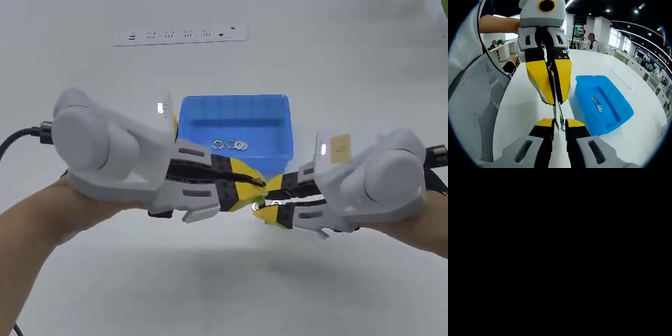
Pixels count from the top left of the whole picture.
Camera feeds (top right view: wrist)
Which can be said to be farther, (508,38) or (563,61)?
(508,38)

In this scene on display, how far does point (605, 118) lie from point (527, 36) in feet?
0.812

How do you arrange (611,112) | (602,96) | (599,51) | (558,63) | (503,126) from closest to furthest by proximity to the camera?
(558,63) → (503,126) → (611,112) → (602,96) → (599,51)

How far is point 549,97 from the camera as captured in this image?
7.3 cm

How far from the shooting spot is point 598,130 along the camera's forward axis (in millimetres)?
111

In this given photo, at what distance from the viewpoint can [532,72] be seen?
72mm

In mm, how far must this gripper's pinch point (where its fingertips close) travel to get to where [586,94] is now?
76

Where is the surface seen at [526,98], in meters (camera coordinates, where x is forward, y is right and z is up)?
(0.198, -0.099, -0.038)

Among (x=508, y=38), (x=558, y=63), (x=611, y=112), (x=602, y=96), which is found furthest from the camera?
(x=508, y=38)

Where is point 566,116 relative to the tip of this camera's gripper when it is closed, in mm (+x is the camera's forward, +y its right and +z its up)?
(42, 11, -13)

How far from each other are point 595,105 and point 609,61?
61.3 cm

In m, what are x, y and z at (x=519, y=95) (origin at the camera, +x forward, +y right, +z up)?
(0.202, -0.126, -0.032)

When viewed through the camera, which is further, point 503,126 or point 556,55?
point 503,126

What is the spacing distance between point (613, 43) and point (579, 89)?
18.278ft

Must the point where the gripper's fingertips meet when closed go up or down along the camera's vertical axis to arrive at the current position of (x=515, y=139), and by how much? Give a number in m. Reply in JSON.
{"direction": "down", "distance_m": 0.053}

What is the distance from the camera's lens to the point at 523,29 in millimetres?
86

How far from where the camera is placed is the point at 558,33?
0.105 m

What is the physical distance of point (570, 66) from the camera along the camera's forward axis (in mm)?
88

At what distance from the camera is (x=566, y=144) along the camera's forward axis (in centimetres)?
11.5

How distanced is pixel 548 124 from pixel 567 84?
5.5 cm

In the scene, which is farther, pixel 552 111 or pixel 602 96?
pixel 602 96

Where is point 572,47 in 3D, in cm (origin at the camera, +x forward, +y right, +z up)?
(214.0, 39.9, 122.0)

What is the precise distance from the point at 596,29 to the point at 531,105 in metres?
4.674

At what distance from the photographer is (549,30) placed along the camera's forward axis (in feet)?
0.332

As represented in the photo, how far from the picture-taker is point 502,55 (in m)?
2.272

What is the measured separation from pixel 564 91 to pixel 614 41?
5817 millimetres

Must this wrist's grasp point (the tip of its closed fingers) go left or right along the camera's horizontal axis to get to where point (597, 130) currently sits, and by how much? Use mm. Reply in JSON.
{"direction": "right", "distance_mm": 70}
